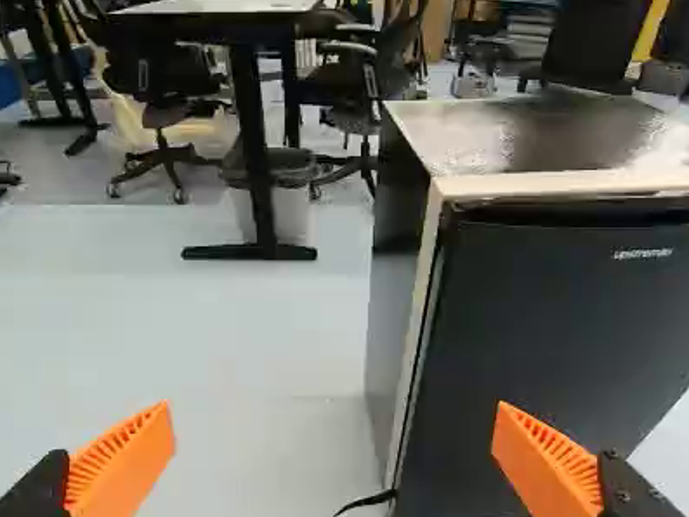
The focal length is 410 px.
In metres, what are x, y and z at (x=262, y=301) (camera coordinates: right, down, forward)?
(-0.306, 0.164, 1.544)

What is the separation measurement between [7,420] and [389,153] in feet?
4.16

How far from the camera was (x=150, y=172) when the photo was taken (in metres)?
2.57

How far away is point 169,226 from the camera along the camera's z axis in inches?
79.76

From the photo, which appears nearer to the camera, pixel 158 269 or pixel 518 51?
pixel 158 269

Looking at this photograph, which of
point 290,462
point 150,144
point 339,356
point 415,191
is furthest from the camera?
point 150,144

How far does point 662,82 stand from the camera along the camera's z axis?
377.2 cm

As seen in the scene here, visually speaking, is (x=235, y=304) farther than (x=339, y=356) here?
Yes

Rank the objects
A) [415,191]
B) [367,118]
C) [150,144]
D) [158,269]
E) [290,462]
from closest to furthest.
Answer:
1. [415,191]
2. [290,462]
3. [158,269]
4. [367,118]
5. [150,144]

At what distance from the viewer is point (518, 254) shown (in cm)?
47.3

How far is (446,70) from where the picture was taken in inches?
194.65

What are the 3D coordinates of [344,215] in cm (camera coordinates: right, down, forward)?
(0.0, -20.0, 210.5)

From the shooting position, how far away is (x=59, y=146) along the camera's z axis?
3.00m

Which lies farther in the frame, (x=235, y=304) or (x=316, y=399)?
(x=235, y=304)

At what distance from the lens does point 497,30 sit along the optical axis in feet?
16.05

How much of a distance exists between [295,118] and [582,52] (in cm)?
294.8

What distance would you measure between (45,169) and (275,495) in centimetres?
267.4

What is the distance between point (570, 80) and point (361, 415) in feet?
13.63

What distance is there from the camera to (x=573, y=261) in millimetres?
486

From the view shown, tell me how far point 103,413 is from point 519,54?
5059 mm

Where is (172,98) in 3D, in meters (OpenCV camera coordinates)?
(-0.817, -0.750, 2.078)

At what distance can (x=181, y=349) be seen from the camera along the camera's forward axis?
1.33 m

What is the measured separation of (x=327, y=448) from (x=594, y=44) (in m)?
4.31
